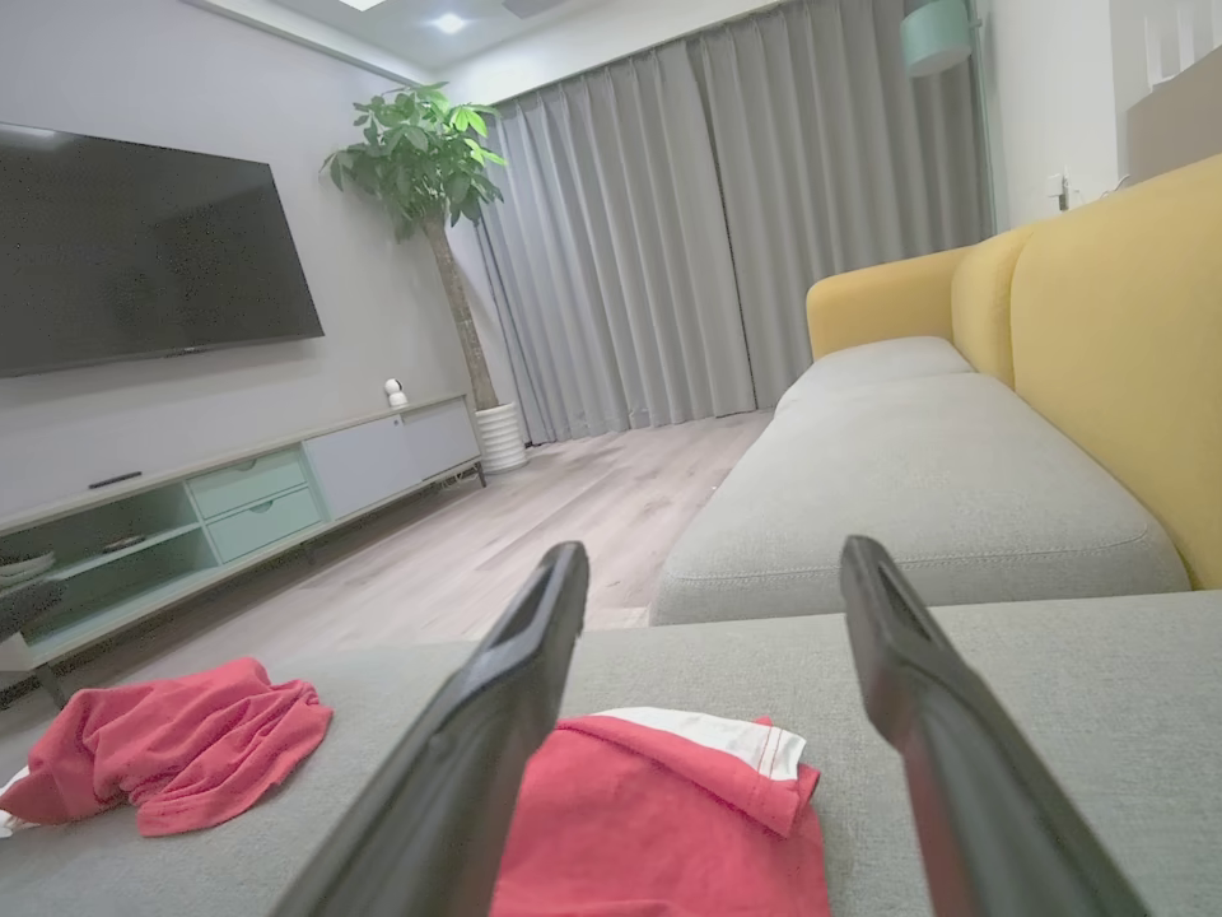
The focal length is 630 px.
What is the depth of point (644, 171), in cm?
364.5
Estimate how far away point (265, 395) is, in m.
2.549
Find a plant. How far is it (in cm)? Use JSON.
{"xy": [418, 140], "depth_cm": 303.9}
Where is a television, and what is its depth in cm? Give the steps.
Position in the image: (106, 242)
Edge pixels: (92, 138), (121, 360)
Size in pixels = √((121 − 92)² + (360 − 138)²) = 224 px
Real size ≈ 72.6 cm
Depth = focal length × real size / size in pixels = 630 × 72.6 / 224 = 204.2 cm
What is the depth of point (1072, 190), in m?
1.905
